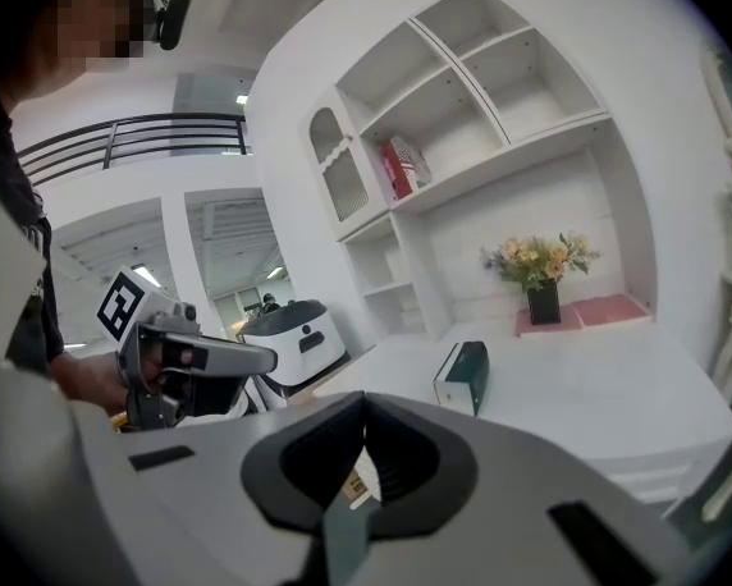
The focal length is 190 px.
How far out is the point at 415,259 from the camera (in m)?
0.682

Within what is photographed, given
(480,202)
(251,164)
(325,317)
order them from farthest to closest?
(251,164) > (325,317) > (480,202)

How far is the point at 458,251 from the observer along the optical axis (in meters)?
0.750

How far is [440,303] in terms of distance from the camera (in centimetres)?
75.6

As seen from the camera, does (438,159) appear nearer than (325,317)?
Yes

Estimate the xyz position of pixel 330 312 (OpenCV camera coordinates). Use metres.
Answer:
(-0.273, 0.153, 1.472)

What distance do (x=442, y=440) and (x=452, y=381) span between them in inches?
11.97

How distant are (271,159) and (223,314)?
5574mm

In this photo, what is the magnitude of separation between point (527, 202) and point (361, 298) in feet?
2.479

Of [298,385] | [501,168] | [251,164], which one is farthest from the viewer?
[251,164]

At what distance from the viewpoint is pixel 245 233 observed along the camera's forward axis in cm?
281.1

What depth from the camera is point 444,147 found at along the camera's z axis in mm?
643

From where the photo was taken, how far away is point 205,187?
1352mm

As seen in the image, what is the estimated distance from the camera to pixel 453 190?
0.590 m

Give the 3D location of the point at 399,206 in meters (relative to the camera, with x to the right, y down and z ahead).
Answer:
(0.114, -0.296, 0.625)

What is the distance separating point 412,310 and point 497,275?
0.440 metres

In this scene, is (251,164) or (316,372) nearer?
(316,372)

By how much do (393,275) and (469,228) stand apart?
0.439 meters

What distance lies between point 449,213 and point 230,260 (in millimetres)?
4312

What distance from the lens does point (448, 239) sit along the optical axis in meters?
0.767

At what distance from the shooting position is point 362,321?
124.6 centimetres

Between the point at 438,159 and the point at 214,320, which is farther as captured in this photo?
the point at 214,320

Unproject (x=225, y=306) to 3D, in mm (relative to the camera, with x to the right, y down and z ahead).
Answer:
(-4433, 392, 5357)
